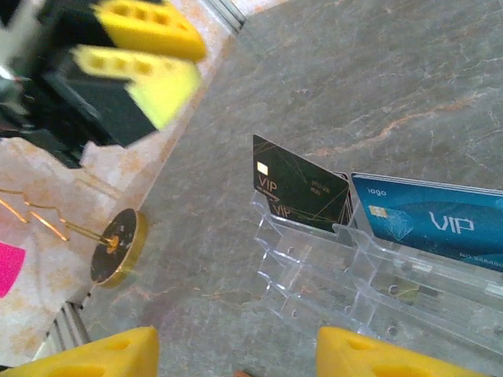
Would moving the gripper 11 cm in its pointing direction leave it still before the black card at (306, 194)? Yep.
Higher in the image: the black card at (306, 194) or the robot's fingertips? The black card at (306, 194).
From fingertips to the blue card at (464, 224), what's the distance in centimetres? 13.8 cm.
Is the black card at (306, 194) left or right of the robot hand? Right.
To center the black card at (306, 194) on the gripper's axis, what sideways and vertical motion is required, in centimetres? Right: 5.0 cm, down: 2.7 cm.
